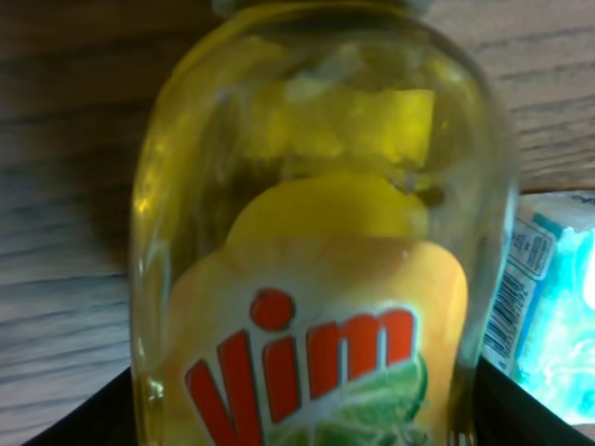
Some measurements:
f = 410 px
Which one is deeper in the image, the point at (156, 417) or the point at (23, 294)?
the point at (23, 294)
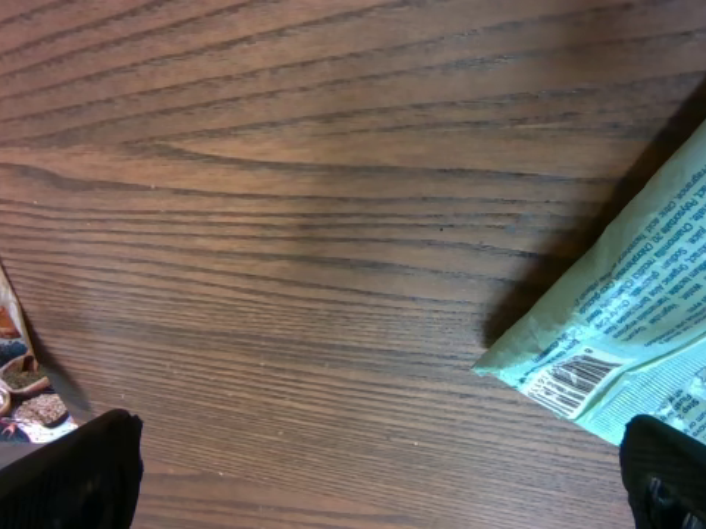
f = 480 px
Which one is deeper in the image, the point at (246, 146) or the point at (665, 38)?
the point at (246, 146)
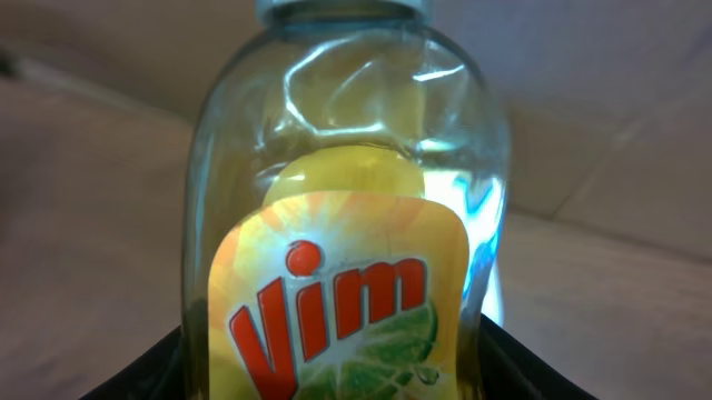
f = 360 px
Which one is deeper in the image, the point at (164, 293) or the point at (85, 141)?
the point at (85, 141)
